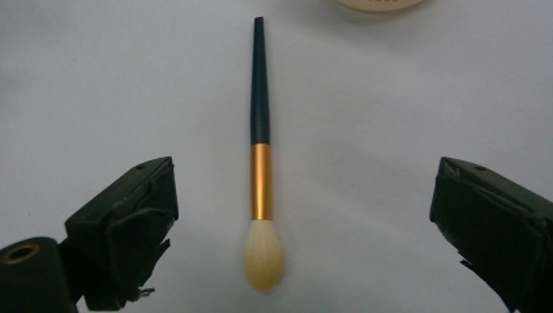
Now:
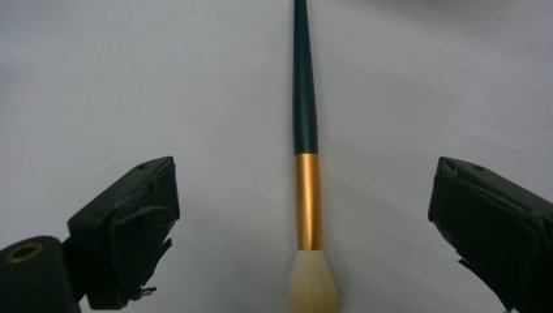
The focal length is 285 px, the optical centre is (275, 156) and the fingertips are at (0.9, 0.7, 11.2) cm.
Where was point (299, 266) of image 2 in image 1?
[251, 233]
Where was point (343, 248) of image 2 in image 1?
[290, 220]
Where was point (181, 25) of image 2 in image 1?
[164, 45]
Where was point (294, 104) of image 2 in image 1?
[251, 106]
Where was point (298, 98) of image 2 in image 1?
[254, 101]
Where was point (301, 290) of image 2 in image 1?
[252, 252]
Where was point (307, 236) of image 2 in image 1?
[258, 208]
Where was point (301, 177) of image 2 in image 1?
[255, 162]
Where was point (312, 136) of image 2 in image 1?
[265, 130]
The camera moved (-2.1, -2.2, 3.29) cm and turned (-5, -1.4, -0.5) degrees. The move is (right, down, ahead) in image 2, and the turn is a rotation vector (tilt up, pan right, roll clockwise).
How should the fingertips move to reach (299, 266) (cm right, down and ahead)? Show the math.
In image 1: (251, 233)
Lens distortion: small
Corrected for the turn = (251, 233) rotated by (5, 1.4, 0.5) degrees = (258, 207)
Parallax in y = 207 - 266 = -59 px
Pixels from centre = 207 - 156 = 51 px
Depth = (focal length * move down - pixels from centre * move ahead) / parallax = (285 * (-2.2) - 51 * 3.29) / (-59) = (-627 - 167.79) / (-59) = -794.79 / (-59) = 13.5 cm
Right of the camera = (x - centre x) * depth / focal length = (299 - 275) * 13.5 / 285 = 1.1 cm
Down from the camera = (y - centre y) * depth / focal length = (266 - 156) * 13.5 / 285 = 5.2 cm
From the fingertips = (right, down, depth) - fingertips = (1.1, 5.2, 13.5) - (0.9, 0.7, 11.2) = (0.2, 4.5, 2.3) cm
Would the fingertips close on that exact spot? no
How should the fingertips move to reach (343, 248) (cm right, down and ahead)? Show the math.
In image 1: (290, 220)
Lens distortion: small
Corrected for the turn = (290, 220) rotated by (5, 1.4, 0.5) degrees = (296, 195)
Parallax in y = 195 - 248 = -53 px
Pixels from centre = 195 - 156 = 39 px
Depth = (focal length * move down - pixels from centre * move ahead) / parallax = (285 * (-2.2) - 39 * 3.29) / (-53) = (-627 - 128.31) / (-53) = -755.31 / (-53) = 14.3 cm
Right of the camera = (x - centre x) * depth / focal length = (343 - 275) * 14.3 / 285 = 3.4 cm
Down from the camera = (y - centre y) * depth / focal length = (248 - 156) * 14.3 / 285 = 4.6 cm
From the fingertips = (right, down, depth) - fingertips = (3.4, 4.6, 14.3) - (0.9, 0.7, 11.2) = (2.5, 3.9, 3.1) cm
Would the fingertips close on that exact spot? no
